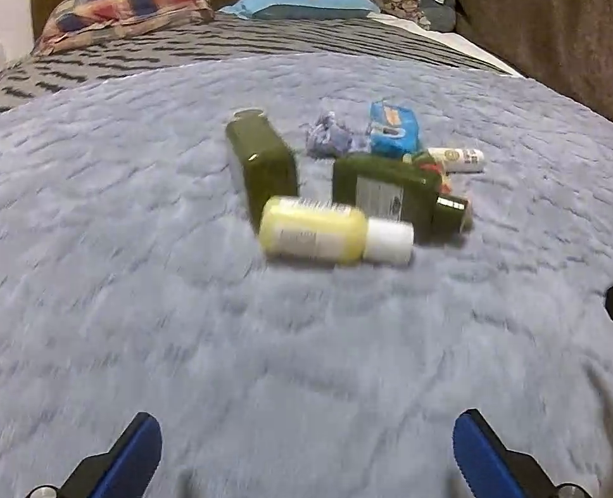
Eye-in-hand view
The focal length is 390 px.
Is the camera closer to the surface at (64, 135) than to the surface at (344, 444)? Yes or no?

no

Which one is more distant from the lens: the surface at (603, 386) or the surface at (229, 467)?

the surface at (603, 386)

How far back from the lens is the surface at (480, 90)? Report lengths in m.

around 0.594 meters

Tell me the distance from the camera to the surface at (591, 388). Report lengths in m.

around 0.153 meters

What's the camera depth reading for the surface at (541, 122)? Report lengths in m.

around 0.504 meters

